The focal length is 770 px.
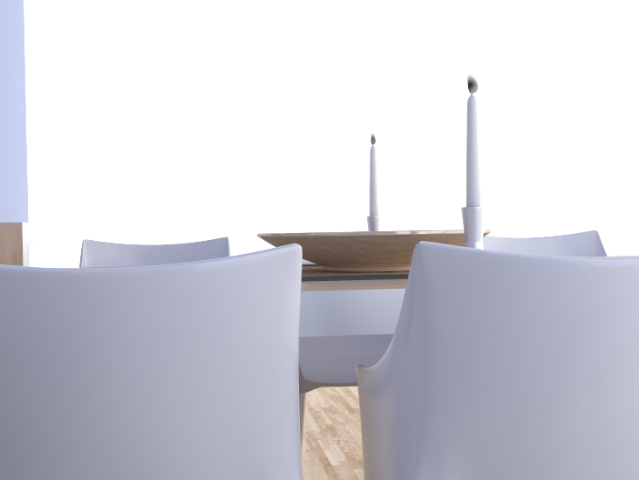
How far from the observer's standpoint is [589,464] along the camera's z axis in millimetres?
936

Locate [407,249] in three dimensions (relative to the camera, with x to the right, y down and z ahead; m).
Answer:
(0.17, 0.02, 1.47)

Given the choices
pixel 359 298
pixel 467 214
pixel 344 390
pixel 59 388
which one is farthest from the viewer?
pixel 344 390

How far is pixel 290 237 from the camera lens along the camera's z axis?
4.89ft

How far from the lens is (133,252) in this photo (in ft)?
7.71

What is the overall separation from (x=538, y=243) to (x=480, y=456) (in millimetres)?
1708

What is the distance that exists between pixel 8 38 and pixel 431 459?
3.38 meters

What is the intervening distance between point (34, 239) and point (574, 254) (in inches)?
65.3

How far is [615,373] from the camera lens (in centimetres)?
91

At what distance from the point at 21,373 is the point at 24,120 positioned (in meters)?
3.46

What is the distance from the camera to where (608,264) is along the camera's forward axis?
0.88 m

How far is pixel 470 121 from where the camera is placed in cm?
130

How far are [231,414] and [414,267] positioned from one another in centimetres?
27

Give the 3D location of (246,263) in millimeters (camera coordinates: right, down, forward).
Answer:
(-81, 26, 852)

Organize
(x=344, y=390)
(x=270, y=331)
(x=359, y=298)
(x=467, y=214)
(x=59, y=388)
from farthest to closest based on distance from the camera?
(x=344, y=390) > (x=467, y=214) > (x=359, y=298) > (x=270, y=331) > (x=59, y=388)

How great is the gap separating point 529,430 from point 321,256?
27.0 inches

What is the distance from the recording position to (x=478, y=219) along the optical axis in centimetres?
129

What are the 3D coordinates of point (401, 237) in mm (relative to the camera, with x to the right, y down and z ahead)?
(150, -4, 1432)

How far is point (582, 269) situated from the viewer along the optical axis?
881 mm

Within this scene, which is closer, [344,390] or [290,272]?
[290,272]

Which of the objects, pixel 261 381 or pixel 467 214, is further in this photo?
pixel 467 214

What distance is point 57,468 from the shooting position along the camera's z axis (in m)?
0.84

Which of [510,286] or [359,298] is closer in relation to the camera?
[510,286]
